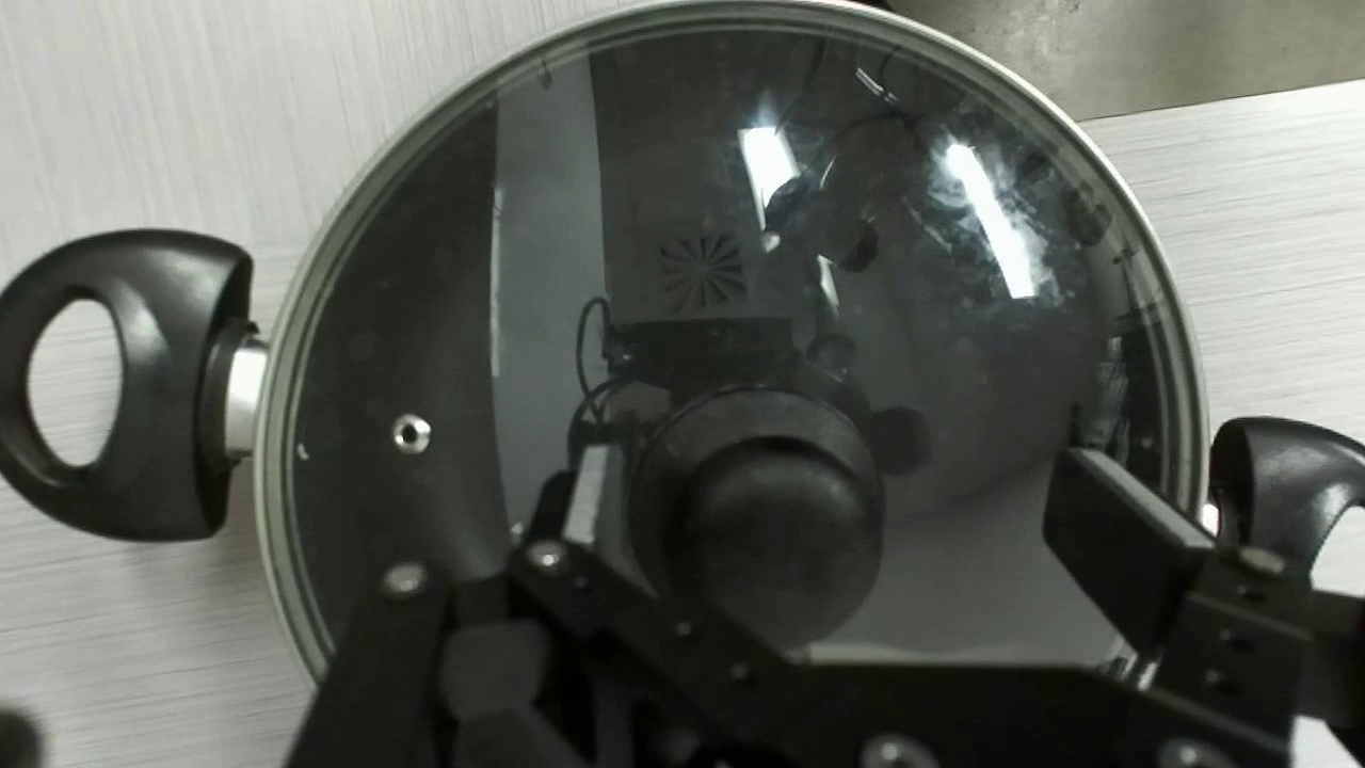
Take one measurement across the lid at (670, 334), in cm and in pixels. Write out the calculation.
Actual size ≈ 22.7 cm
Edge pixels: (278, 340), (1186, 328)
Size in pixels = √((1186 - 278)² + (340 - 328)²) = 908 px
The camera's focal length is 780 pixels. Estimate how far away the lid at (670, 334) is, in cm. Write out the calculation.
Depth = focal length × actual size / size in pixels = 780 × 22.7 / 908 = 19.5 cm
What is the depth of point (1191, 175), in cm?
31.7
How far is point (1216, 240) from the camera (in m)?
0.322
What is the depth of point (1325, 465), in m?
0.212
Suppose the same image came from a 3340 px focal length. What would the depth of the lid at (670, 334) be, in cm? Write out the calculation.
Depth = focal length × actual size / size in pixels = 3340 × 22.7 / 908 = 83.5 cm
